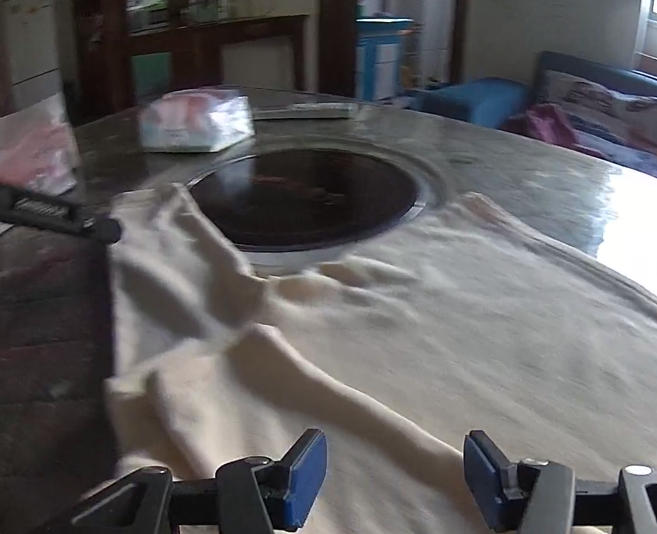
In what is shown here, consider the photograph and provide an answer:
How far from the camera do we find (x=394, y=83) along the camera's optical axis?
141.95 inches

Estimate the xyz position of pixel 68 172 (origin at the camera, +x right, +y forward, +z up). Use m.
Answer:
(-0.312, 0.489, 0.120)

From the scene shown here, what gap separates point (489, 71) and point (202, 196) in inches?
74.94

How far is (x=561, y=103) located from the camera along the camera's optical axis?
158.2 centimetres

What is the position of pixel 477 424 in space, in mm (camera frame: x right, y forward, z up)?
(67, 196, -71)

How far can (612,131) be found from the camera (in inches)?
57.80

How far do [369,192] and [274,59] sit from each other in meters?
2.462

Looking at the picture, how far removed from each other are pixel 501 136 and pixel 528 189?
7.54 inches

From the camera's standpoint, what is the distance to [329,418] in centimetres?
19.7

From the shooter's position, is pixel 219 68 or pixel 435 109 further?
pixel 219 68

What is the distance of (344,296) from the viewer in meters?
0.281

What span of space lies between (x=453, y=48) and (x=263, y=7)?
1228mm

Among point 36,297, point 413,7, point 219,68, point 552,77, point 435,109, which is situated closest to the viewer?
point 36,297

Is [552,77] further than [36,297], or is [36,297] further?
[552,77]

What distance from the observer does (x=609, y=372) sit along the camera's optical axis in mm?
216

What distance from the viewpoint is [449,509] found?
0.158 meters

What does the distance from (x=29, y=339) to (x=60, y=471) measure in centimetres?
12.2

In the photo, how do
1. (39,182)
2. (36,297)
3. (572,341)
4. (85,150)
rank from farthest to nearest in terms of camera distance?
(85,150) > (39,182) > (36,297) > (572,341)

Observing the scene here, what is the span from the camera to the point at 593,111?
150.5 cm

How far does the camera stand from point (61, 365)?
24.7 cm

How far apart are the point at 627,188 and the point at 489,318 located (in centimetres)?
34.7

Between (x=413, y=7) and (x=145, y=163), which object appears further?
(x=413, y=7)

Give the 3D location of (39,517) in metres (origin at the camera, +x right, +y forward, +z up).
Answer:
(-0.138, 0.162, -0.106)
